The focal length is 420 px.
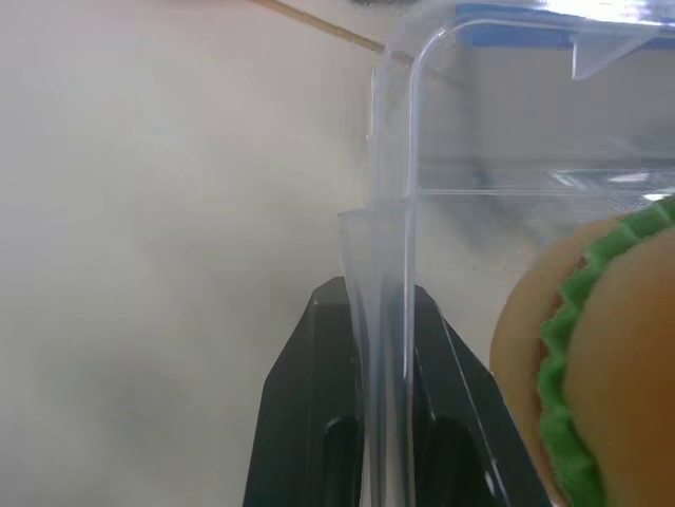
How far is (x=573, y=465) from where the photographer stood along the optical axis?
0.080 m

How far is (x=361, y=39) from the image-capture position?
0.791ft

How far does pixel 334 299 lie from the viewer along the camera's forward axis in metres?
0.077

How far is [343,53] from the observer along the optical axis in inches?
9.27

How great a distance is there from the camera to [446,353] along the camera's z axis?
0.069m

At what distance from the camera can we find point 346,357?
6.5cm

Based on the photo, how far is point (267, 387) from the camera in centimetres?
6.5

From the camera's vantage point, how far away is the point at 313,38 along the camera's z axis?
9.25 inches

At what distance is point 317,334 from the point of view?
70 mm
